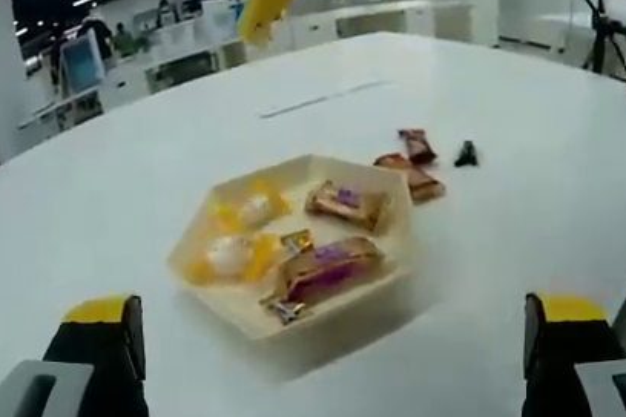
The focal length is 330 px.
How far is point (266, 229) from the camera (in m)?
0.301
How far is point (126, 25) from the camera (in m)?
4.934
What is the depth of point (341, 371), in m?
0.174
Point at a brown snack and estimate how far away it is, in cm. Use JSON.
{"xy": [358, 207], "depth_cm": 28.8}
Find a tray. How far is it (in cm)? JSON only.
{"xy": [293, 177], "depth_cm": 35.4}
